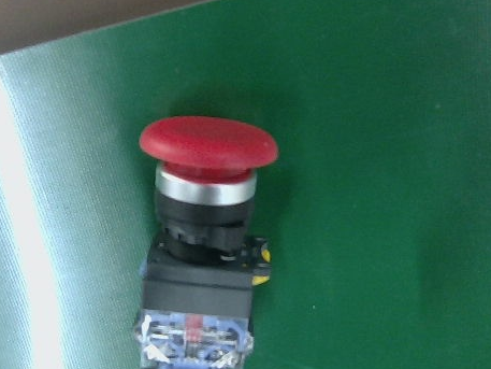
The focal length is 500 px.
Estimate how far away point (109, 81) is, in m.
0.154
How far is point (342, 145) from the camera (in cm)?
15.8
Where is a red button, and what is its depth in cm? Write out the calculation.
Pixel: (201, 148)
Opposite edges: (142, 149), (277, 149)
Apparent span = 277 - 142 = 135 px
Real span ≈ 3.9 cm
Distance = focal length * real span / apparent span = 500 * 3.9 / 135 = 14.4 cm
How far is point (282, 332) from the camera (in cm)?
17.6
